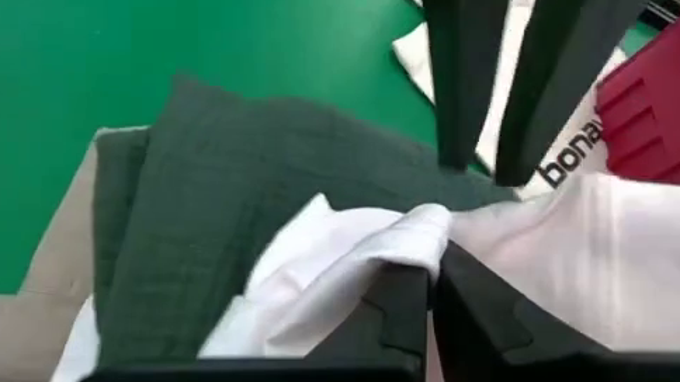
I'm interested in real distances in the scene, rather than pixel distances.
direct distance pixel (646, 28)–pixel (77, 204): 60.0 cm
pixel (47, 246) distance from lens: 22.8 cm
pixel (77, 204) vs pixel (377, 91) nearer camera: Pixel (77, 204)
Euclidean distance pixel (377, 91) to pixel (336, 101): 3.9 cm
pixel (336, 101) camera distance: 34.8 cm
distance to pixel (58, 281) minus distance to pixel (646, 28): -29.5 cm
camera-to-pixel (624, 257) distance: 11.8 cm
